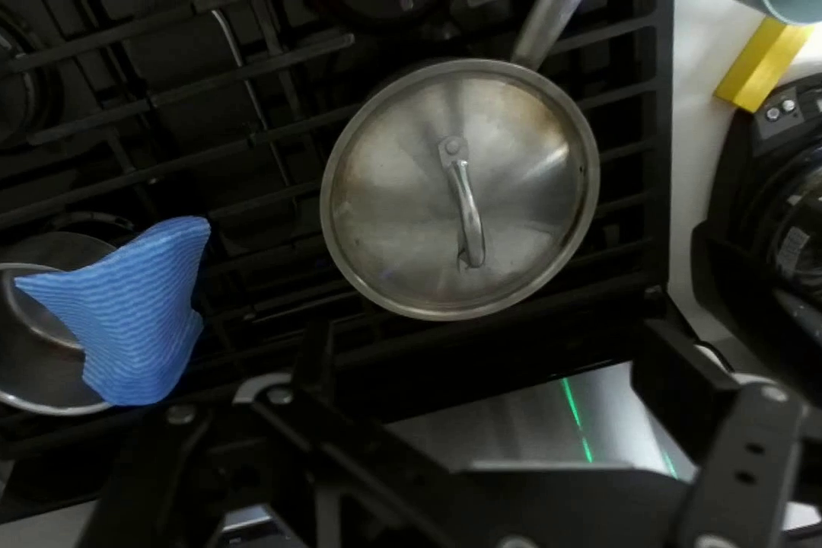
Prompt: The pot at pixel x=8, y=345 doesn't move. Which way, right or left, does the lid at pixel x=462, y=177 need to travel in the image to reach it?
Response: Left

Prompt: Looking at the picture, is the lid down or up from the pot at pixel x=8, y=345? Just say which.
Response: Up

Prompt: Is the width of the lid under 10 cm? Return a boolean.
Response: False

